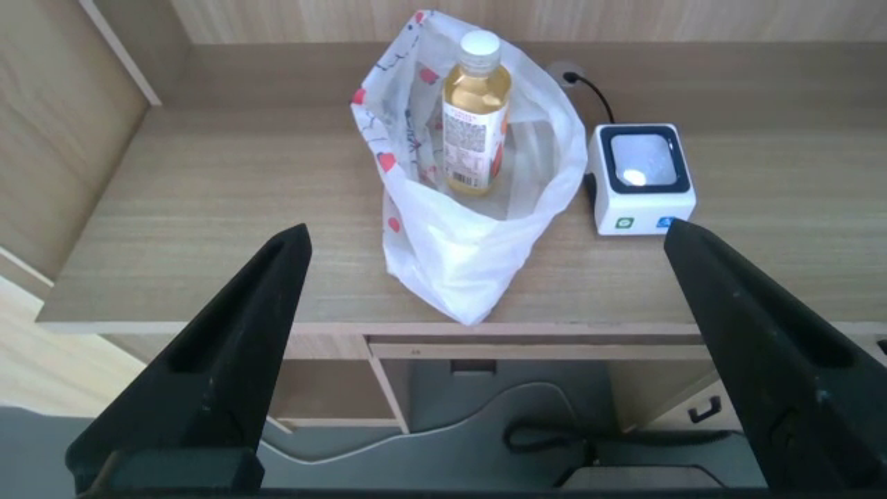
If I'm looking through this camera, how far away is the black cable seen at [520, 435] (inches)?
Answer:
It's 42.2 inches away.
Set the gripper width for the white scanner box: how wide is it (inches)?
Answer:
The white scanner box: about 3.8 inches.
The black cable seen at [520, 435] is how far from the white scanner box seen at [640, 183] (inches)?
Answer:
About 30.4 inches apart.
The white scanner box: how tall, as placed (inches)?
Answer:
It's 2.7 inches tall.
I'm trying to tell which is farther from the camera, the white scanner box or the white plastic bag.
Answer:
The farther one is the white scanner box.
